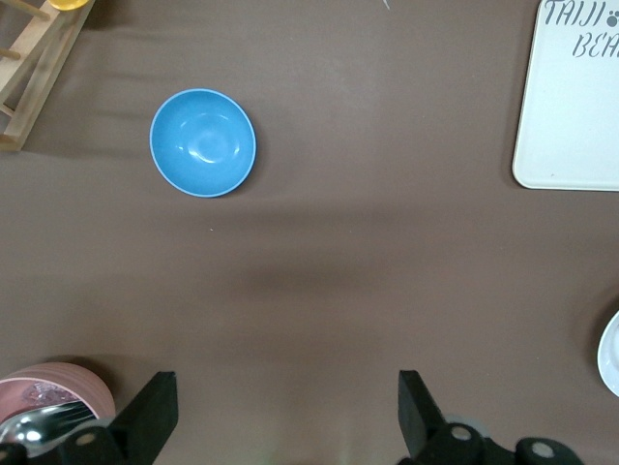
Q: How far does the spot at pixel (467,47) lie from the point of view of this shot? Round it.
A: 0.50 m
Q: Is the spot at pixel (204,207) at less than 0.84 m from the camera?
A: Yep
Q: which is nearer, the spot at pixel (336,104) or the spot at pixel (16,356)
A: The spot at pixel (336,104)
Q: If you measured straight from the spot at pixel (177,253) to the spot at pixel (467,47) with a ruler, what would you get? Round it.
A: 0.50 m
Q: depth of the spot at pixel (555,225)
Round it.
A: 0.56 m
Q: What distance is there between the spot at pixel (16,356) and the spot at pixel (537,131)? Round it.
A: 0.88 m
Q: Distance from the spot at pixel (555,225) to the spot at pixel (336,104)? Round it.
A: 0.38 m
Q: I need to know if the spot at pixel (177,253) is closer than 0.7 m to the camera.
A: Yep
